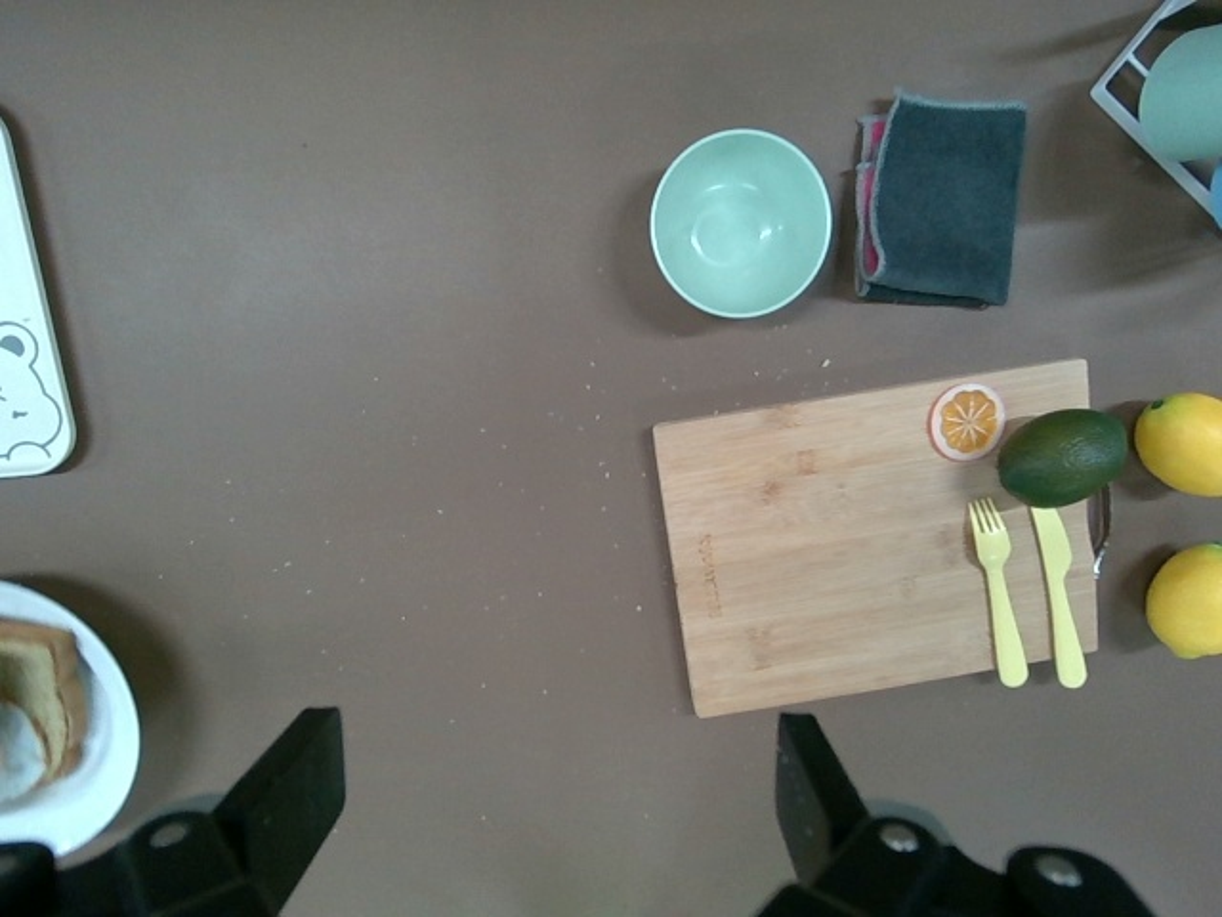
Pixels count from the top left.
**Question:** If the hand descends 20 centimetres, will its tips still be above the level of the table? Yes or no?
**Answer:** Yes.

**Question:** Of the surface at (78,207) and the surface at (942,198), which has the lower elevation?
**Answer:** surface at (78,207)

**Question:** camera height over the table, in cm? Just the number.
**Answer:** 55.5

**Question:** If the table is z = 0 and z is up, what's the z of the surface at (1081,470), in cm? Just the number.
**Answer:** 7.7

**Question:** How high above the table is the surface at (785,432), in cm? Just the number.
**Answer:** 1.5

